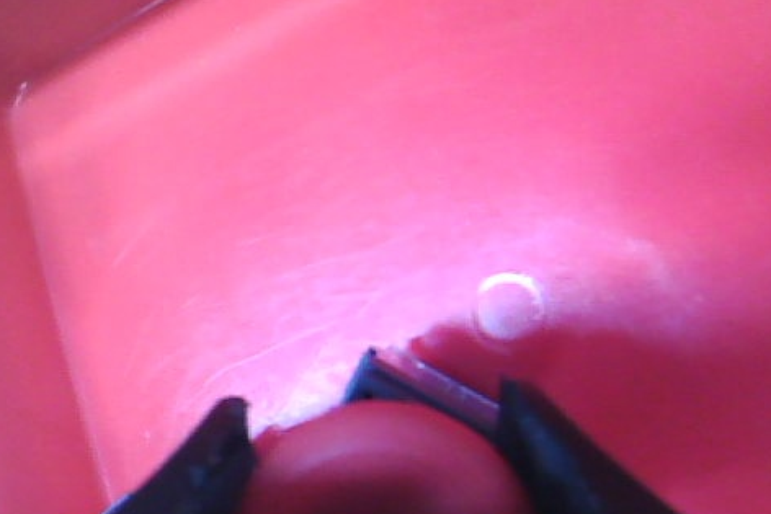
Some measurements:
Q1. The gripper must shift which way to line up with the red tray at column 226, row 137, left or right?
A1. left

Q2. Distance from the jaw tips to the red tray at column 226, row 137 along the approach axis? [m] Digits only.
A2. 0.097

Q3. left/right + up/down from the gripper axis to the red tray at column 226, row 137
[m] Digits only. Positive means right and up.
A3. (-0.039, 0.023)

